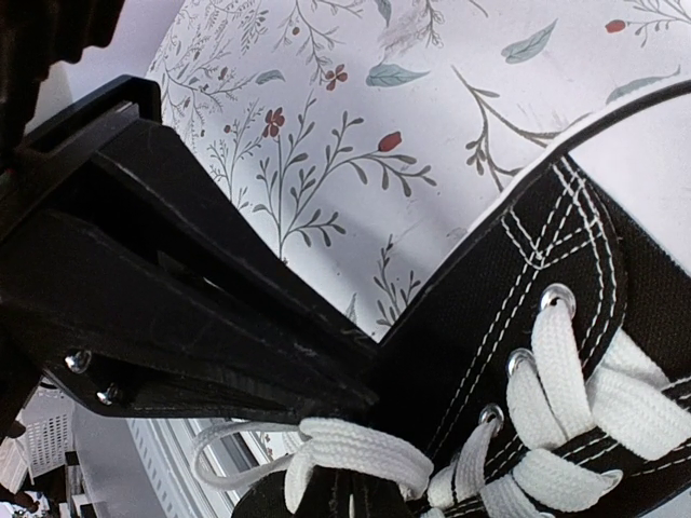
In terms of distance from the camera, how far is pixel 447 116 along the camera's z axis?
0.128 m

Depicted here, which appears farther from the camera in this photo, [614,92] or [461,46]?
[461,46]

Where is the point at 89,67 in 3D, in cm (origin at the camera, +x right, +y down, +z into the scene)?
(-36.9, -27.0, 38.7)

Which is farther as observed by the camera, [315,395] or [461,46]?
[461,46]

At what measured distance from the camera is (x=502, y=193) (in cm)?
11.2

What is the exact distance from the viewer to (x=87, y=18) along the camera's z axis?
0.038 meters

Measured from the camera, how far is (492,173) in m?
0.115

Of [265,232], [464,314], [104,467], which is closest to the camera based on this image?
[464,314]

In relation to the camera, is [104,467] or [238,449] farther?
[104,467]

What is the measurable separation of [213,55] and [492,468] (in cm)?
32.9

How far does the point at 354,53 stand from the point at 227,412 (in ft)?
0.533

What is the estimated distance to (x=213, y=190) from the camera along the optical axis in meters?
0.077

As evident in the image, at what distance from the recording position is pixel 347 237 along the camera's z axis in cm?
15.1

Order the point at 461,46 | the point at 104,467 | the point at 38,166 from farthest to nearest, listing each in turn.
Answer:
1. the point at 104,467
2. the point at 461,46
3. the point at 38,166

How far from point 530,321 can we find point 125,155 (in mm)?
95

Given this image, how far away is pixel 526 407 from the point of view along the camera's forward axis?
0.066 meters

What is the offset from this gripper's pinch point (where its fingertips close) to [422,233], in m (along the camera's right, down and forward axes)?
(0.025, -0.061, 0.036)

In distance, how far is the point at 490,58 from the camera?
118 millimetres

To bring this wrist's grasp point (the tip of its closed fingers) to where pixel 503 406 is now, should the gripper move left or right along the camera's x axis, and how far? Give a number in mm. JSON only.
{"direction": "right", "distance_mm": 36}

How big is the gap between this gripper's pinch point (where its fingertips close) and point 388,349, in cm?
2.9

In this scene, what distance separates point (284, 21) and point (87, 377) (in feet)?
0.755

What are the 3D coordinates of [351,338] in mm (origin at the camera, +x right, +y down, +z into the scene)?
(1, 18, 79)

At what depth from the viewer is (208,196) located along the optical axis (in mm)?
75

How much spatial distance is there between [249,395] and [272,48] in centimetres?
21.2

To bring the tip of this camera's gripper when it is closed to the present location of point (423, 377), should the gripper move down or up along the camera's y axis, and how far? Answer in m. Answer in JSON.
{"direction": "up", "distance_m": 0.020}

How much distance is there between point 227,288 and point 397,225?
0.078m

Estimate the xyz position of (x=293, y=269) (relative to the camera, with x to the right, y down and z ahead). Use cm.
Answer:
(-2.5, 0.6, 16.8)
